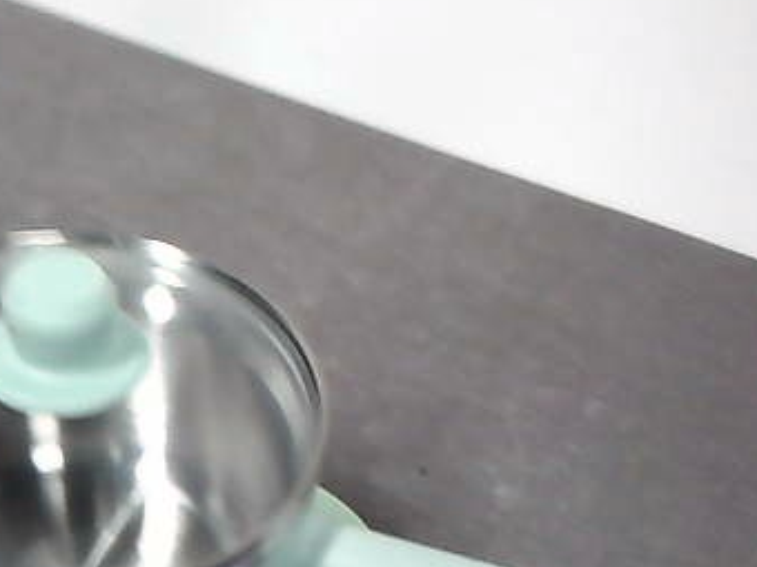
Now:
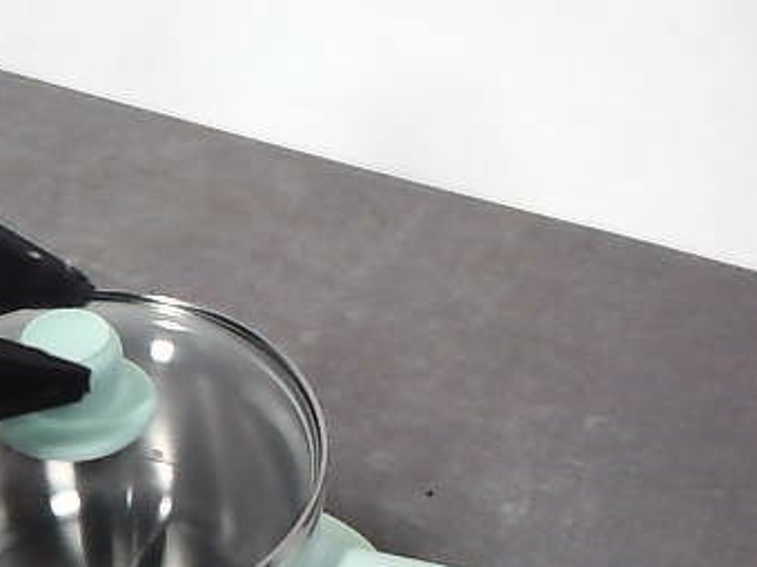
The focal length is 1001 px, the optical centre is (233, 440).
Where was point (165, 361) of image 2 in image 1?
[161, 316]
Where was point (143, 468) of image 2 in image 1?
[131, 427]
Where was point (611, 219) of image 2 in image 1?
[625, 198]
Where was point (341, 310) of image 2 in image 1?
[344, 274]
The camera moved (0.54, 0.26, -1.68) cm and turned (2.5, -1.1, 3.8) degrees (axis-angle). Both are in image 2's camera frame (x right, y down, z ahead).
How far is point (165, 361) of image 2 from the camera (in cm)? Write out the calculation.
Same point in image 1: (161, 316)
Lens distortion: small
With the camera's turn undone = (161, 316) rotated by (-2.5, 1.1, -3.8) degrees = (174, 365)
Disparity in x = 174 - 165 = 9 px, too small to triangulate
Estimated depth: about 35.4 cm
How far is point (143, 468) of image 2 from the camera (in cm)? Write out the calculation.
Same point in image 1: (131, 427)
Lens distortion: small
With the camera's turn undone = (131, 427) rotated by (-2.5, 1.1, -3.8) degrees = (151, 477)
Disparity in y = 477 - 468 = 9 px, too small to triangulate
Estimated depth: about 34.5 cm
